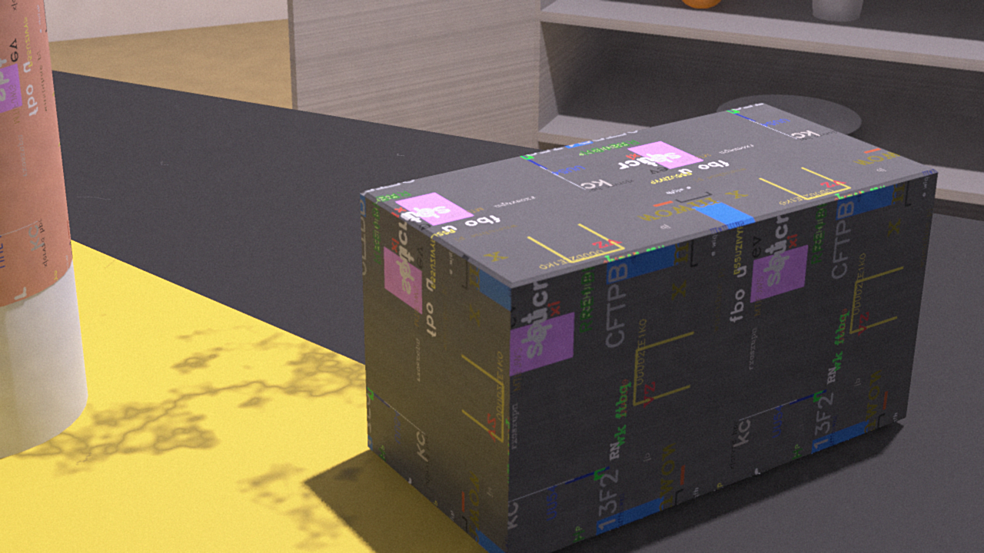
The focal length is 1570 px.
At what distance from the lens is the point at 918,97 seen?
215.4 cm

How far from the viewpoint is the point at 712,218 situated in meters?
0.349

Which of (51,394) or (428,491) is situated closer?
(428,491)

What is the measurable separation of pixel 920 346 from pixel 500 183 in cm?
15.2

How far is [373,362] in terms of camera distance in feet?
1.238

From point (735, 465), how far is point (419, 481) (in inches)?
2.97

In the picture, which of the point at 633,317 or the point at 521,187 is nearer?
the point at 633,317

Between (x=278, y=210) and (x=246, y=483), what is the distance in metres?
0.180

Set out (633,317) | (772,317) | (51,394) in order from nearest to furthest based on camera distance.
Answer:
1. (633,317)
2. (772,317)
3. (51,394)

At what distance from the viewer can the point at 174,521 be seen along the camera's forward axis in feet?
1.187

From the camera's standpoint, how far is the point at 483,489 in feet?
1.131

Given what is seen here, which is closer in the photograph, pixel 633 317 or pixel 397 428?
pixel 633 317

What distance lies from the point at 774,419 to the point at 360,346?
0.127m

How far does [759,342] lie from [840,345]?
28 millimetres

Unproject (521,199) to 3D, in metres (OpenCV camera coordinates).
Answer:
(0.007, -0.018, 0.359)

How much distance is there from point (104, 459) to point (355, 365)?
7.7 cm

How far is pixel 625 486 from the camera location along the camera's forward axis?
0.356 m

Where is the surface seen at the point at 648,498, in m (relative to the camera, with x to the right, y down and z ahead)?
(0.036, 0.051, 0.362)

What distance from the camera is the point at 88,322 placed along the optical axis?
0.457 m

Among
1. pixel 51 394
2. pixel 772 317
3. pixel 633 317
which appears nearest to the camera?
pixel 633 317

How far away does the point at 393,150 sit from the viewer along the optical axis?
597 millimetres

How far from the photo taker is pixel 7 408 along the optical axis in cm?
38.3

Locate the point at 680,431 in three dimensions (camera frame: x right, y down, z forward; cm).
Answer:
(4.3, 3.6, 36.0)
